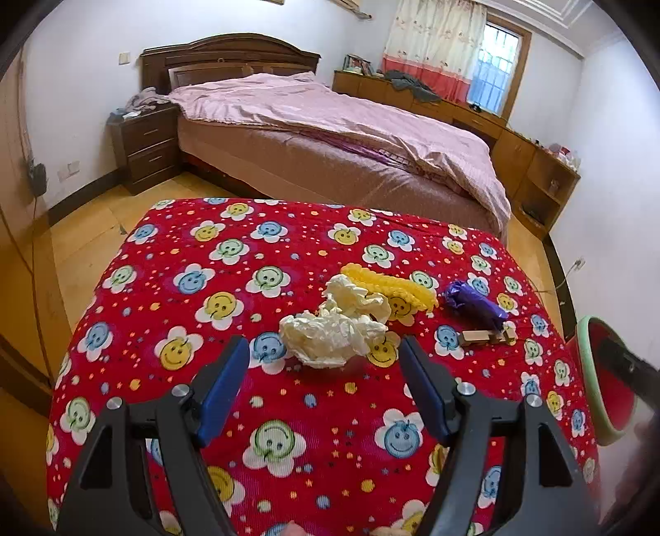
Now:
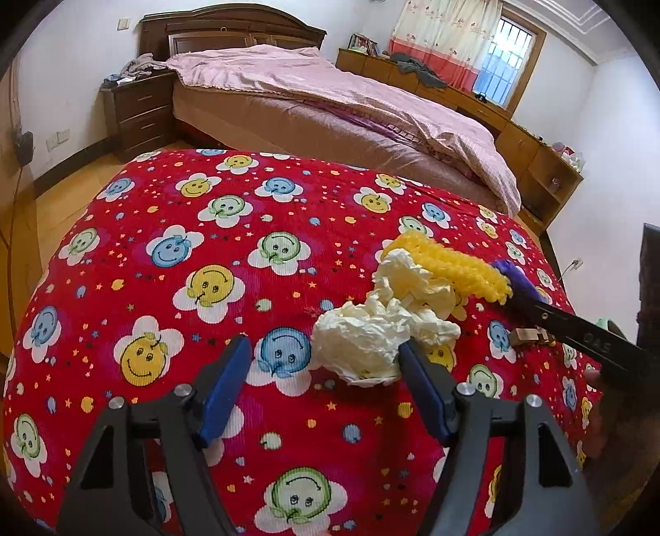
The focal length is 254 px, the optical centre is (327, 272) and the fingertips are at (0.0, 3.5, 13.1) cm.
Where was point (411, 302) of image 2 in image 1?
[354, 310]
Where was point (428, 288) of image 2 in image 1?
[363, 300]
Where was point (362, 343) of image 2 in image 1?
[308, 333]
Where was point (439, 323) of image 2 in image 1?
[368, 323]
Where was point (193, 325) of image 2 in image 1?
[209, 331]
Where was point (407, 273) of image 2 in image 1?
[347, 291]
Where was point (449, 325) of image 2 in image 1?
[375, 324]
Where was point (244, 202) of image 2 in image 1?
[243, 244]
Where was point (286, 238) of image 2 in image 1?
[273, 270]
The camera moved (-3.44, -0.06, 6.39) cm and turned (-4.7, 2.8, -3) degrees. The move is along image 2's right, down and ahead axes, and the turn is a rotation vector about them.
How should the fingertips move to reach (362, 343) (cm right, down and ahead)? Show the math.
In image 1: (308, 333)
Lens distortion: small
With the camera's turn undone = (308, 333) rotated by (4.7, -2.8, 3) degrees = (293, 310)
Parallax in x = 293 - 362 = -69 px
Pixels from centre = 293 - 327 = -34 px
Depth = (focal length * move right - pixels from centre * move ahead) / parallax = (254 * (-3.44) - (-34) * 6.39) / (-69) = (-873.76 - (-217.26)) / (-69) = -656.5 / (-69) = 9.5 cm
Right of the camera ≈ 1.4 cm
Down from the camera ≈ 2.8 cm
From the fingertips = (right, down, depth) - fingertips = (1.4, 2.8, 9.5) - (0.0, 3.5, 13.1) = (1.4, -0.7, -3.6) cm
If I closed now, would that point be between the fingertips? maybe
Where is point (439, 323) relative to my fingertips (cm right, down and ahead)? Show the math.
In image 1: (368, 323)
Lens distortion: too large to triangulate
Estimated depth ≈ 11.2 cm
Right of the camera ≈ 5.4 cm
Down from the camera ≈ 2.4 cm
From the fingertips = (right, down, depth) - fingertips = (5.4, 2.4, 11.2) - (0.0, 3.5, 13.1) = (5.4, -1.1, -1.9) cm
If I closed now, would that point be between the fingertips? no
